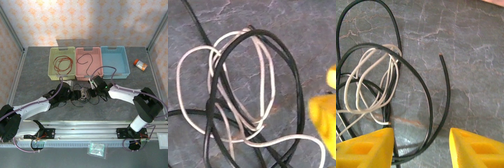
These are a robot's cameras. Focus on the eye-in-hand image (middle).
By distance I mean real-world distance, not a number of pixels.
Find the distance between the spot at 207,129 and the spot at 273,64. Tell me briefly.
About 0.088 meters.
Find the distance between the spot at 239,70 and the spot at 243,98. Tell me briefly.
About 0.022 meters.
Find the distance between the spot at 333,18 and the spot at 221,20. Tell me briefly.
About 0.139 meters.
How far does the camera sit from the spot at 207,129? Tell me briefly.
Its depth is about 0.155 meters.
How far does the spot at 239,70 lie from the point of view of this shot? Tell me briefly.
Its depth is about 0.194 meters.
